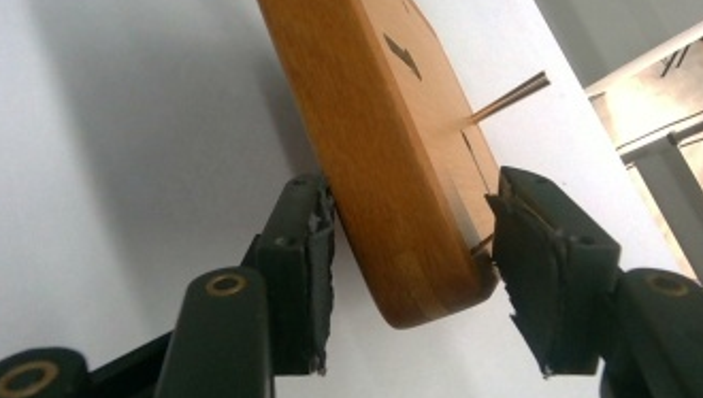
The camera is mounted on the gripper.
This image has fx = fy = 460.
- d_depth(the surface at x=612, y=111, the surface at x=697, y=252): 94 centimeters.
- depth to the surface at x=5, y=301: 12 centimeters.
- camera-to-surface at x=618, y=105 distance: 254 centimeters.
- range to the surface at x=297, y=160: 19 centimeters.
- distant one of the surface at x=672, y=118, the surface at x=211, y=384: The surface at x=672, y=118.
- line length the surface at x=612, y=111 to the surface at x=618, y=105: 15 centimeters.
